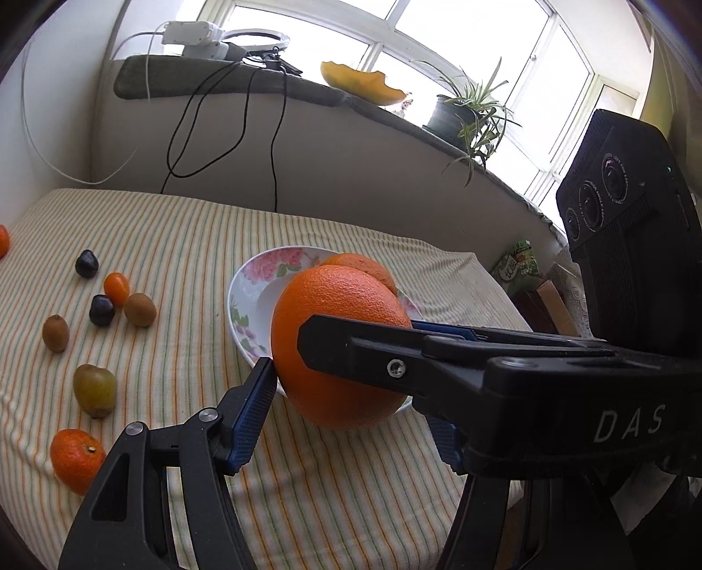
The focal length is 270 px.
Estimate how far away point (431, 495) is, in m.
0.152
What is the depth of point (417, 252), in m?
0.441
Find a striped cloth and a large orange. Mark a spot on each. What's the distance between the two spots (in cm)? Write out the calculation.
Striped cloth: at (318, 497), depth ≈ 13.0 cm
Large orange: at (352, 258), depth ≈ 22.9 cm
Difference in the image plane ≈ 15.7 cm
Depth difference = 22.9 − 13.0 = 9.9 cm
Distance = √(difference in the image plane² + depth difference²) = √(15.7² + 9.9²) = 18.6 cm
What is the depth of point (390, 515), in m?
0.133
